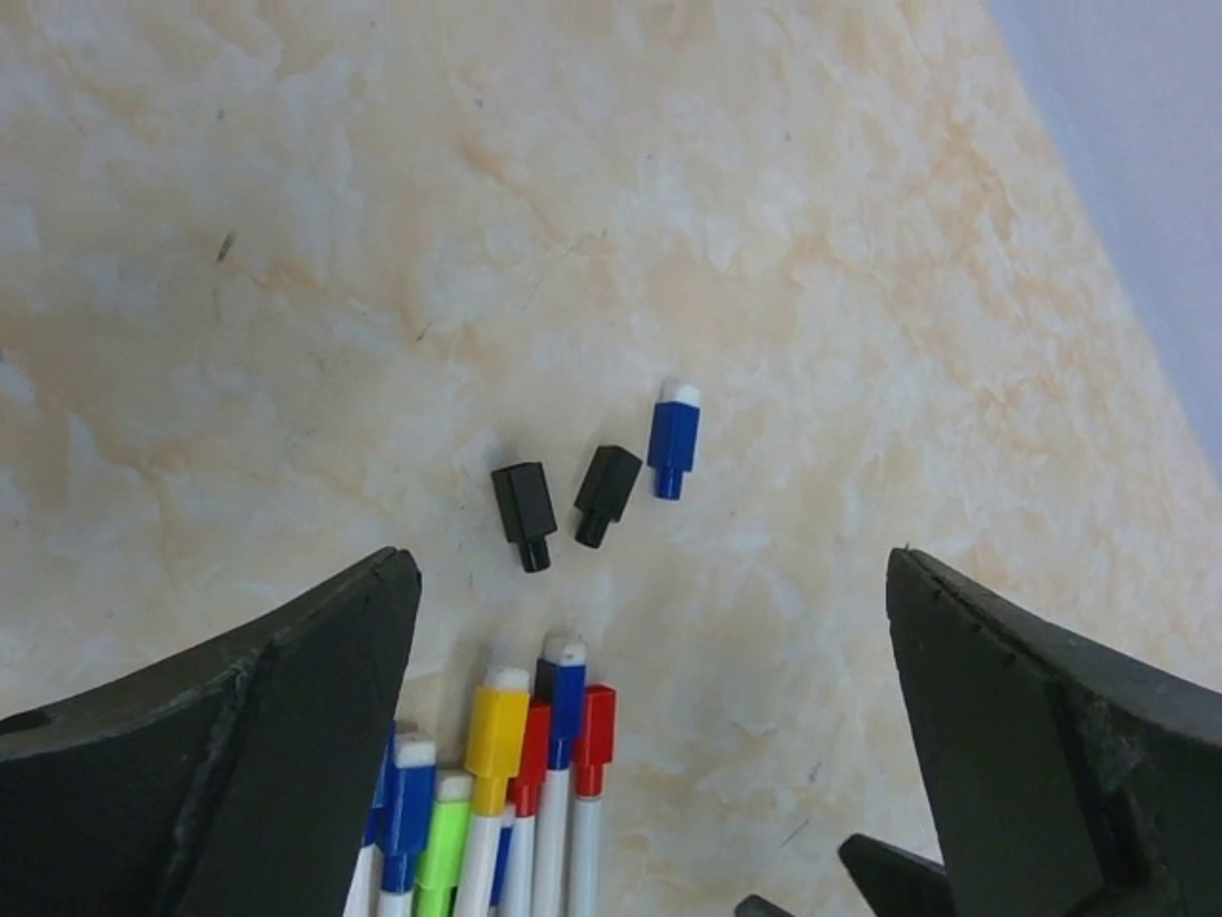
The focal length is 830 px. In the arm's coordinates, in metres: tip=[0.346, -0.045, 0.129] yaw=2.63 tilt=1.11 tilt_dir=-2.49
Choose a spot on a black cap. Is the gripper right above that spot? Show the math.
Black cap: at (613, 469)
Where the gripper would land: (400, 553)
Gap right in the image ~ 0.067 m
Gap up in the image ~ 0.027 m
Image right, in the arm's axes = (cos(yaw), sin(yaw)) = (cos(2.63), sin(2.63)) = (-0.872, 0.490)
Image up, in the arm's axes = (-sin(yaw), cos(yaw)) = (-0.490, -0.872)
Move = gap right * image right + gap up * image up = 0.067 * (-0.872, 0.490) + 0.027 * (-0.490, -0.872) = (-0.072, 0.009) m
Goal = tip + move = (0.346, -0.045) + (-0.072, 0.009) = (0.274, -0.036) m
Distance to move = sqrt((-0.072)**2 + 0.009**2) = 0.073 m
Lined up (within 0.02 m)? 0.073 >= 0.02, so no
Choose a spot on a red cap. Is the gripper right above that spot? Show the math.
Red cap: at (590, 755)
Where the gripper would land: (400, 553)
Gap right in the image ~ 0.061 m
Gap up in the image ~ -0.064 m
Image right, in the arm's axes = (cos(yaw), sin(yaw)) = (cos(2.63), sin(2.63)) = (-0.872, 0.490)
Image up, in the arm's axes = (-sin(yaw), cos(yaw)) = (-0.490, -0.872)
Move = gap right * image right + gap up * image up = 0.061 * (-0.872, 0.490) + (-0.064) * (-0.490, -0.872) = (-0.022, 0.086) m
Goal = tip + move = (0.346, -0.045) + (-0.022, 0.086) = (0.324, 0.041) m
Distance to move = sqrt((-0.022)**2 + 0.086**2) = 0.089 m
Lined up (within 0.02 m)? 0.089 >= 0.02, so no
